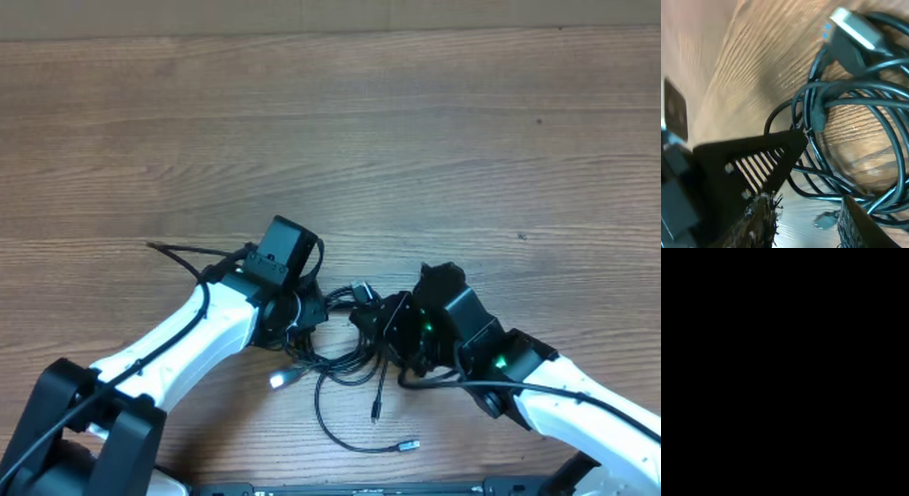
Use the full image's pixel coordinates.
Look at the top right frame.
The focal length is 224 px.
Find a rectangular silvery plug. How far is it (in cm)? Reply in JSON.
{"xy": [852, 31], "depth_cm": 11.2}
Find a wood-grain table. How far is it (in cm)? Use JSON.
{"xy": [764, 55], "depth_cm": 21.9}
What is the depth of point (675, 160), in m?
0.12
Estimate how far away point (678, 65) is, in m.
0.53
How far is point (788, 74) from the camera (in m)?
0.20
